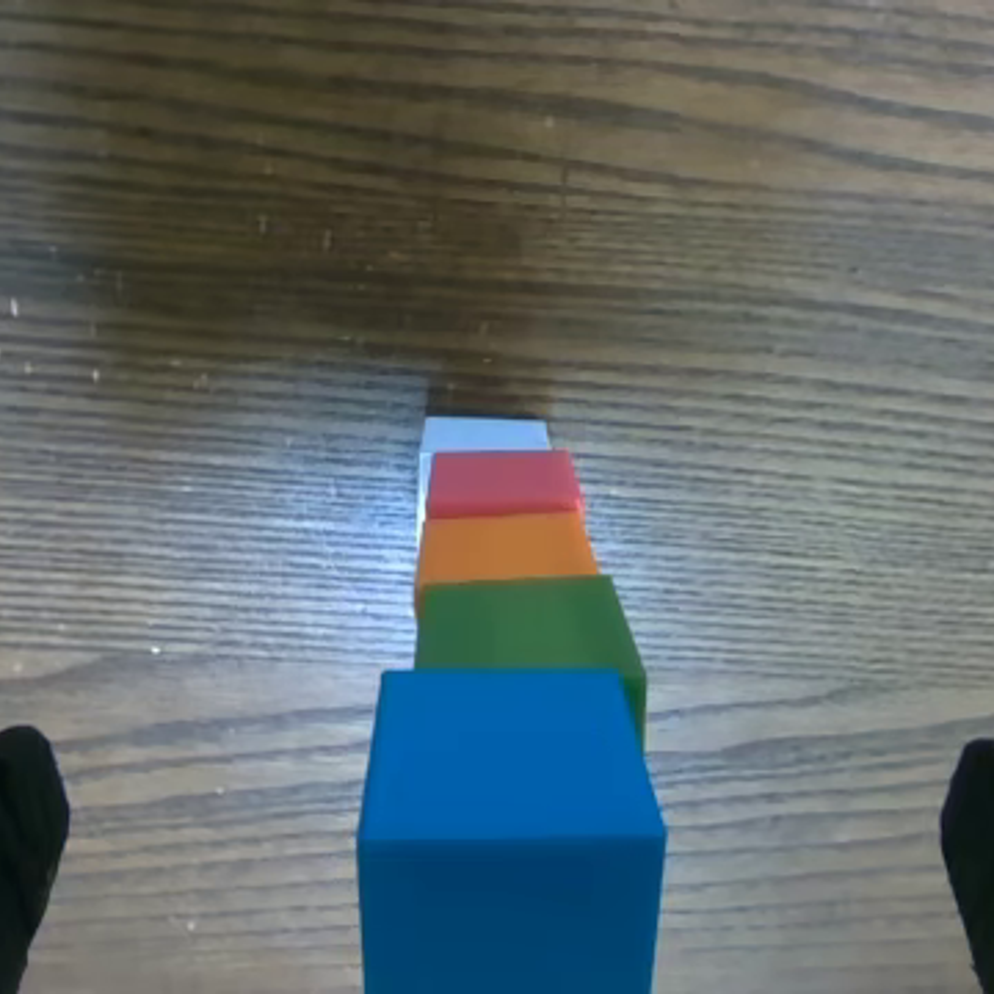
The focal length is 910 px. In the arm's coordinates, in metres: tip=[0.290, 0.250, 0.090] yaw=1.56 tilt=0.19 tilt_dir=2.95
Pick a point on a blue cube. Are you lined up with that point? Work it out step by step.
Blue cube: at (512, 837)
Spot straight below the gripper: (501, 784)
Error right in the image ≈ 0.001 m
Error up in the image ≈ 0.002 m
Image right, in the arm's axes = (cos(yaw), sin(yaw)) = (cos(1.56), sin(1.56)) = (0.011, 1.000)
Image up, in the arm's axes = (-sin(yaw), cos(yaw)) = (-1.000, 0.011)
Move = error right × image right + error up × image up = 0.001 × (0.011, 1.000) + 0.002 × (-1.000, 0.011) = (-0.002, 0.001) m
Goal = tip + move = (0.290, 0.250) + (-0.002, 0.001) = (0.288, 0.251) m
Distance to move = √((-0.002)² + 0.001²) = 0.002 m
Lined up (within 0.02 m)? 0.002 < 0.02, so yes
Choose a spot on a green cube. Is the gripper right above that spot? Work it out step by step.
Green cube: at (517, 622)
Spot straight below the gripper: (501, 784)
Error right in the image ≈ 0.003 m
Error up in the image ≈ 0.008 m
Image right, in the arm's axes = (cos(yaw), sin(yaw)) = (cos(1.56), sin(1.56)) = (0.011, 1.000)
Image up, in the arm's axes = (-sin(yaw), cos(yaw)) = (-1.000, 0.011)
Move = error right × image right + error up × image up = 0.003 × (0.011, 1.000) + 0.008 × (-1.000, 0.011) = (-0.008, 0.003) m
Goal = tip + move = (0.290, 0.250) + (-0.008, 0.003) = (0.282, 0.253) m
Distance to move = √((-0.008)² + 0.003²) = 0.009 m
Lined up (within 0.02 m)? 0.009 < 0.02, so yes
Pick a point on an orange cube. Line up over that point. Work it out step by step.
Orange cube: at (523, 548)
Spot straight below the gripper: (501, 784)
Error right in the image ≈ 0.004 m
Error up in the image ≈ 0.012 m
Image right, in the arm's axes = (cos(yaw), sin(yaw)) = (cos(1.56), sin(1.56)) = (0.011, 1.000)
Image up, in the arm's axes = (-sin(yaw), cos(yaw)) = (-1.000, 0.011)
Move = error right × image right + error up × image up = 0.004 × (0.011, 1.000) + 0.012 × (-1.000, 0.011) = (-0.012, 0.004) m
Goal = tip + move = (0.290, 0.250) + (-0.012, 0.004) = (0.278, 0.254) m
Distance to move = √((-0.012)² + 0.004²) = 0.013 m
Lined up before the move (within 0.02 m)? 0.013 < 0.02, so yes
